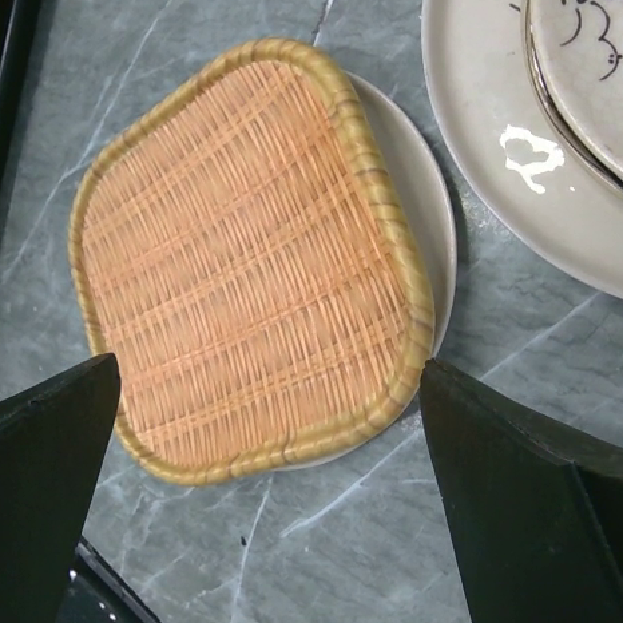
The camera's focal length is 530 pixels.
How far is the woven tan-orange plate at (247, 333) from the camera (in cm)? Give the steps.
Actual span ≈ 20.0 cm
Opposite edges: (189, 80), (305, 463)
Span in the image = √((305 - 189)² + (463 - 80)²) = 400 px
Depth = focal length × actual span / span in the image = 530 × 20.0 / 400 = 26.5 cm
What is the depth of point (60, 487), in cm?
11.2
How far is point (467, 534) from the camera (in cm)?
10.9
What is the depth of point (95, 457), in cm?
13.2
